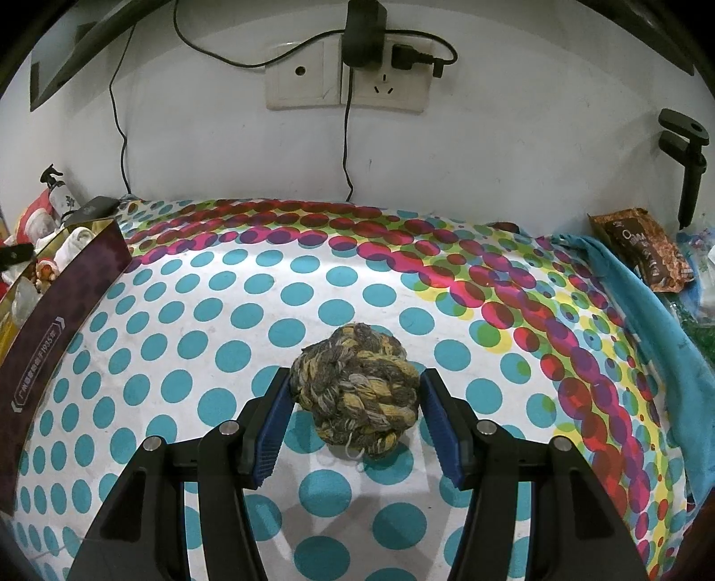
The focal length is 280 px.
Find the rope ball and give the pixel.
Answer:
(355,393)

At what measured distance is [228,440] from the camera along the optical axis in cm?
6.9

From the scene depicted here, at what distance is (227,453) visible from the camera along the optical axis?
0.063 metres

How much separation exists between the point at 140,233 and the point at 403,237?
32.9cm

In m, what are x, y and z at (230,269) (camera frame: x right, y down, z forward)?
(-0.109, -0.030, 0.219)

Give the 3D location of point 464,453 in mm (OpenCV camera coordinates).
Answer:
(31, 43, 67)

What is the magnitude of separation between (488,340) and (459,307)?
35mm

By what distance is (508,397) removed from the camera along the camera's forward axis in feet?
0.468

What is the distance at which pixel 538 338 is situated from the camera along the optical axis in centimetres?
17.4

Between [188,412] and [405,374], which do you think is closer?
[405,374]

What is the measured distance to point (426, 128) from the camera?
236 millimetres

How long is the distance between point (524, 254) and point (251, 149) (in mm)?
337

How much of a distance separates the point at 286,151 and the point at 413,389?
0.293 metres

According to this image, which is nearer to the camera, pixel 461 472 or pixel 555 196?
pixel 461 472

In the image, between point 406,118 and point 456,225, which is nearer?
point 406,118

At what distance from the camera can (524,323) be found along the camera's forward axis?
185 mm

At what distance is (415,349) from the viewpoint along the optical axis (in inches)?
6.63

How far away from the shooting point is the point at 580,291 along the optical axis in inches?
8.54
